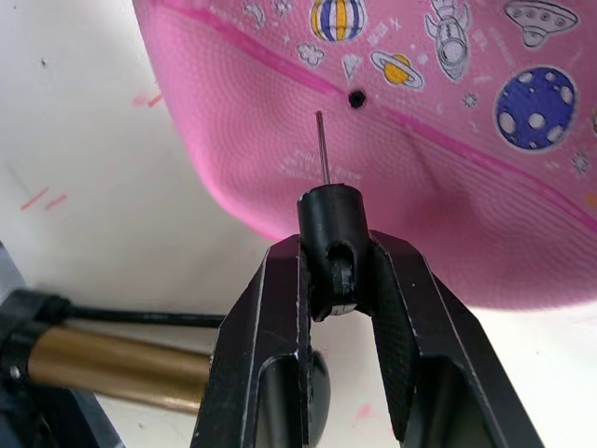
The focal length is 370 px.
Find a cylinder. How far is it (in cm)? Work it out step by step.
Pixel: (164, 377)
Edges: (112, 396), (123, 340)
Apparent size = sqrt((123 - 112)^2 + (396 - 340)^2) = 57 px
Real size ≈ 2.8 cm
Distance = focal length * real size / apparent size = 370 * 2.8 / 57 = 18.2 cm
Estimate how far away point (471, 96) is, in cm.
12.2
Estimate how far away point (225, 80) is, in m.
0.13
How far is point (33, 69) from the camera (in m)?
0.23
